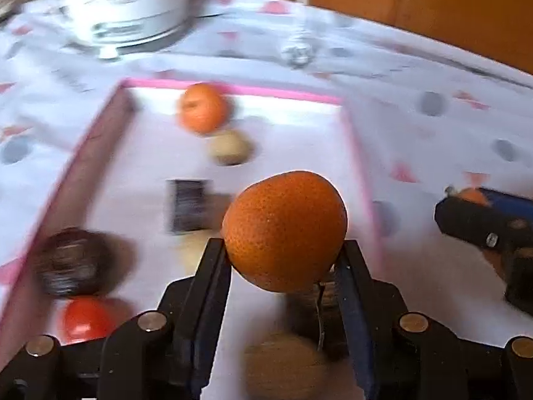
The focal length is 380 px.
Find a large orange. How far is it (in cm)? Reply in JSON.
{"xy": [285, 226], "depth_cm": 10.4}
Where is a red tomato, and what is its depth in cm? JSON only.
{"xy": [86, 318], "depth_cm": 14.7}
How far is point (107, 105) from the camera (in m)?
0.27
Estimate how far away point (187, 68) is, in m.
0.36
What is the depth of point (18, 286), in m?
0.15
